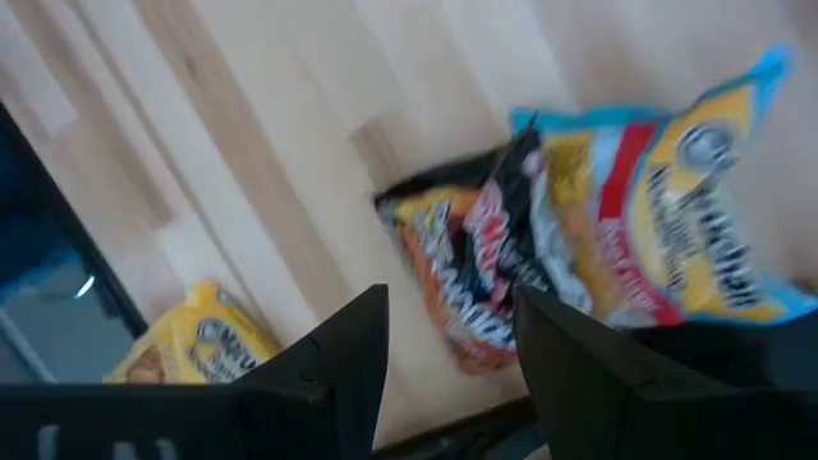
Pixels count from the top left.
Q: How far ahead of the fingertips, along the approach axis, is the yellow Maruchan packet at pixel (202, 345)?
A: about 154 mm
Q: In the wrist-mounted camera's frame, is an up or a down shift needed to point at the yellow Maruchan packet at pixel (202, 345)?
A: down
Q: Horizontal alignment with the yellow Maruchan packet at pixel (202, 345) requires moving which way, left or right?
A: left
